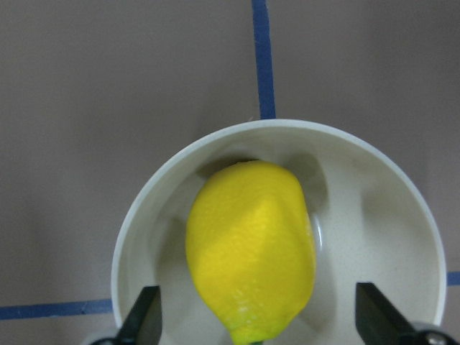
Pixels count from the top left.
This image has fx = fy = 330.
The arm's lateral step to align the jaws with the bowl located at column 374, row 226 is 7.3 cm right.
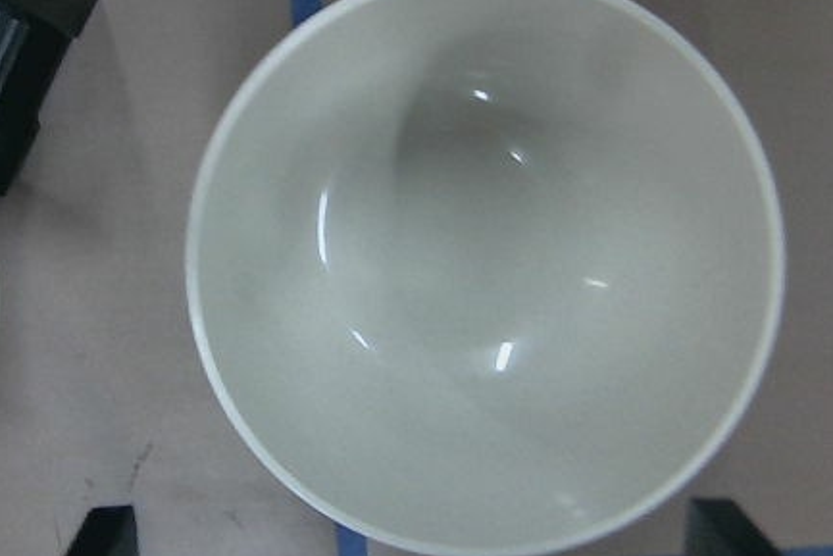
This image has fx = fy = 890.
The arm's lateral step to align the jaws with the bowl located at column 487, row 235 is 3.7 cm right.
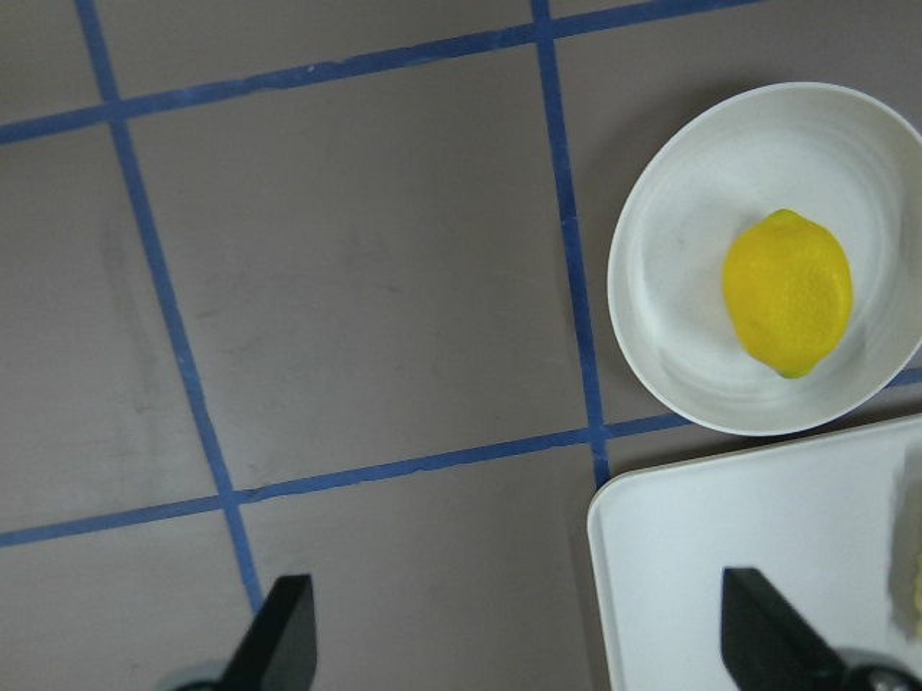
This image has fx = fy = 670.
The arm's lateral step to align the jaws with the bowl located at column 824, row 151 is 19.3 cm right.
